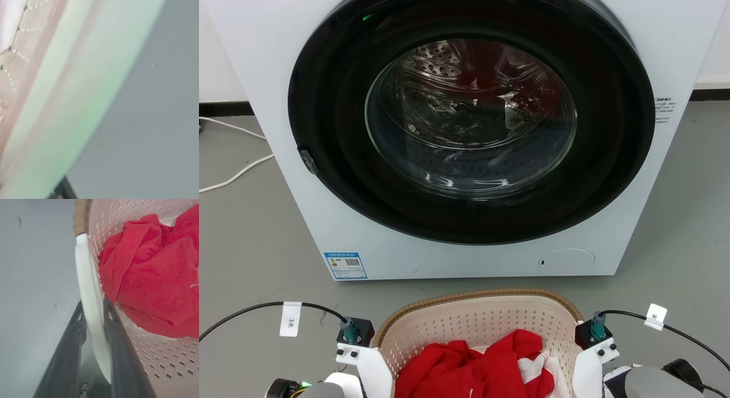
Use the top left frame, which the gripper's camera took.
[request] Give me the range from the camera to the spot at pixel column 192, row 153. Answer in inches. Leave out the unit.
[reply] 17.9
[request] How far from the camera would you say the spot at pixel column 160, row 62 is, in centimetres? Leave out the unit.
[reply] 42.8
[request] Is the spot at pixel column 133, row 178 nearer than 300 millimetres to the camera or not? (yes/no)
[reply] No.
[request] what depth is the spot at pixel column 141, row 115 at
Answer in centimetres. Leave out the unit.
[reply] 42.9
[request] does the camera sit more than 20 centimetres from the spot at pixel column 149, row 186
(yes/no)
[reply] Yes.
